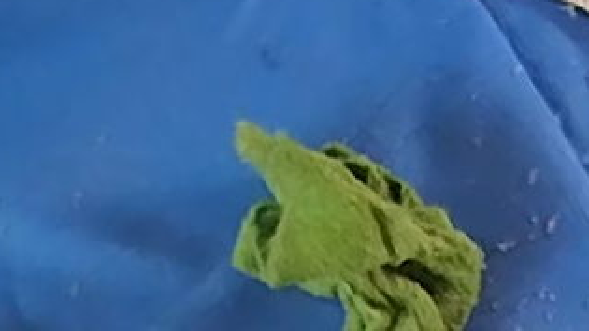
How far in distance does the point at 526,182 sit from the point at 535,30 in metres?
0.065

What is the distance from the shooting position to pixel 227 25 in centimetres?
38.5

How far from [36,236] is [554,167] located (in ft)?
0.563

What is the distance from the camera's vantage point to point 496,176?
1.166ft

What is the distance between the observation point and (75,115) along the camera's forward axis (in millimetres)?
359

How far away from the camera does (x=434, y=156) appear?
0.361 meters

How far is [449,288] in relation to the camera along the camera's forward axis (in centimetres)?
31.5

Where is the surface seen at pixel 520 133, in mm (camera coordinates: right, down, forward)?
(78, -11, 363)

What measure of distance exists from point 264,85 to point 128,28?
54mm

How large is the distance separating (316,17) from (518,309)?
13.1 cm

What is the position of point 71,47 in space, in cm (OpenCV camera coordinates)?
(-7.9, -4.2, 37.5)

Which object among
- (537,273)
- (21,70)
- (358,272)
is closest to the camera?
(358,272)

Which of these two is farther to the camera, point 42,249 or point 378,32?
point 378,32

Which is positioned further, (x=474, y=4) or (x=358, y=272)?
(x=474, y=4)

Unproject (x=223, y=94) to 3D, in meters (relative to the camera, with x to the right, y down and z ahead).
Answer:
(-0.025, -0.025, 0.370)

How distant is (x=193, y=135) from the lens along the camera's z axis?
14.21 inches

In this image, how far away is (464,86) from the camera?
375 mm

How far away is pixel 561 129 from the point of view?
1.192 ft

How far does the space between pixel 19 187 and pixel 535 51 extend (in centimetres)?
18.6

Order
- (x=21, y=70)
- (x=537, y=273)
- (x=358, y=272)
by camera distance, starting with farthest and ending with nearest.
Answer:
(x=21, y=70) > (x=537, y=273) > (x=358, y=272)

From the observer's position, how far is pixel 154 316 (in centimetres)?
33.1

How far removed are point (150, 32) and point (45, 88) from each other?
43 mm
